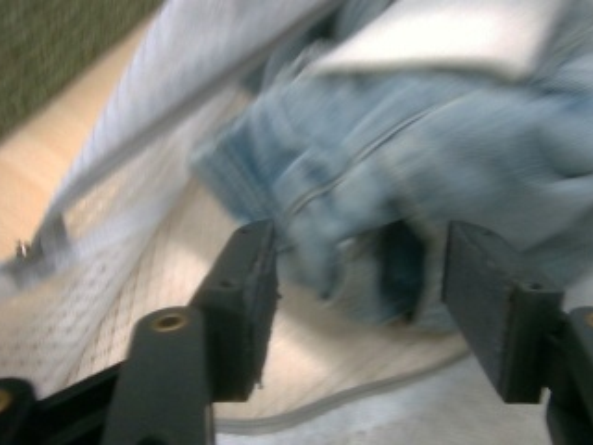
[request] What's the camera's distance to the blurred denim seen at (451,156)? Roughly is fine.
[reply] 10 centimeters.
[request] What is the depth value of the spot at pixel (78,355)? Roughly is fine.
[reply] 18 centimeters.
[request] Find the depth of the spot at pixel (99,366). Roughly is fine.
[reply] 18 centimeters.
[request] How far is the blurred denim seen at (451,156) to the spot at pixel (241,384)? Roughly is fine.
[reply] 8 centimeters.
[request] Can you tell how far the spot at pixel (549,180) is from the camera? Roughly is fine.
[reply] 10 centimeters.
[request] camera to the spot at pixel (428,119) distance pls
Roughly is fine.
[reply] 11 centimeters.
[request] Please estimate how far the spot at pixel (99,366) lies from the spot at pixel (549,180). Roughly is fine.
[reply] 19 centimeters.
